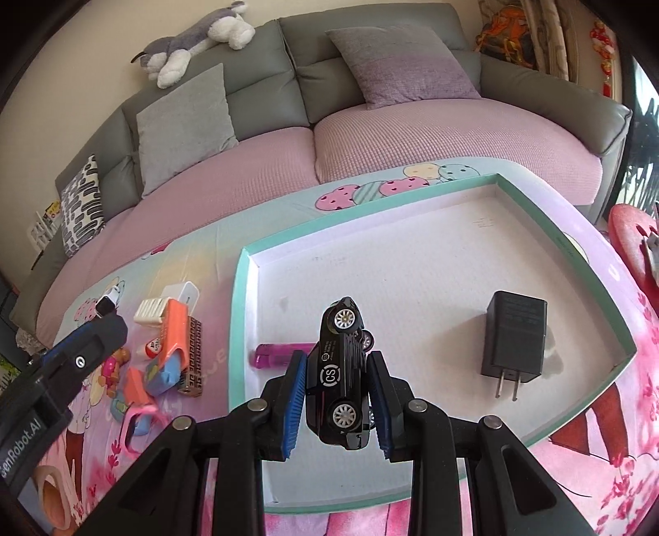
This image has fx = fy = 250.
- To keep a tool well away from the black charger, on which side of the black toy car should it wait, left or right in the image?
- left
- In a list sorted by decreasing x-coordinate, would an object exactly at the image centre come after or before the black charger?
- after
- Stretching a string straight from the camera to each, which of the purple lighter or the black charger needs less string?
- the black charger
